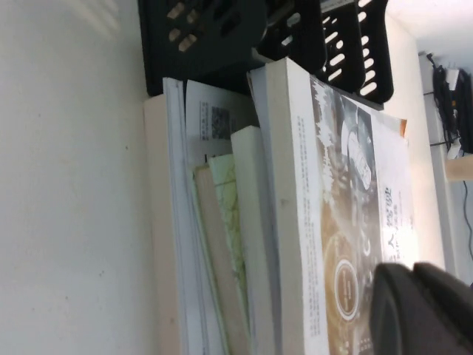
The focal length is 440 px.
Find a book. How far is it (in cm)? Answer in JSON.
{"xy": [216, 200], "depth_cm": 28.7}
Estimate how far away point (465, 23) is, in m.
1.009
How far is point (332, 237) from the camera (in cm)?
31.3
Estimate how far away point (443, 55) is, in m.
1.176
